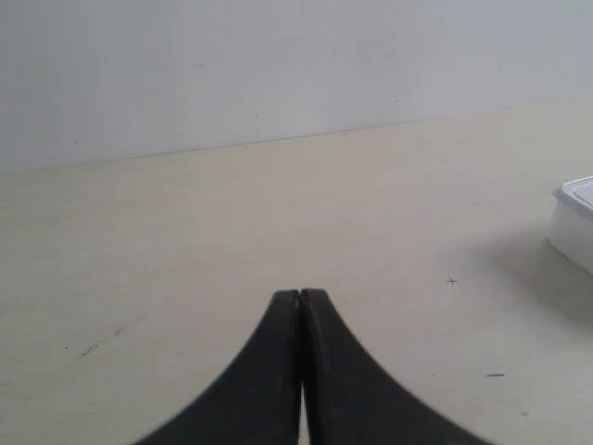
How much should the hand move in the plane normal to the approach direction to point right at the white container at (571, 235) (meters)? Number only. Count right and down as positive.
(0.273, 0.120)
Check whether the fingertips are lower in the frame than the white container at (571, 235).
yes
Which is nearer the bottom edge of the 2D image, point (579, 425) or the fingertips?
point (579, 425)
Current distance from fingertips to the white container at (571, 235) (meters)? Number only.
0.434
